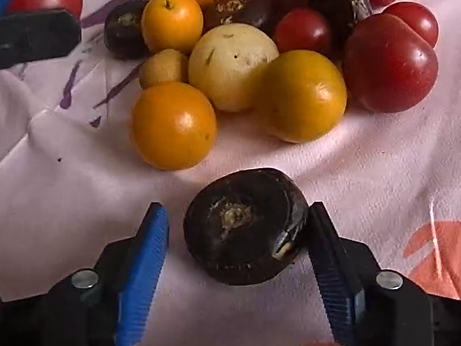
Width-wise, the dark brown fruit comes in at 0.041 m.
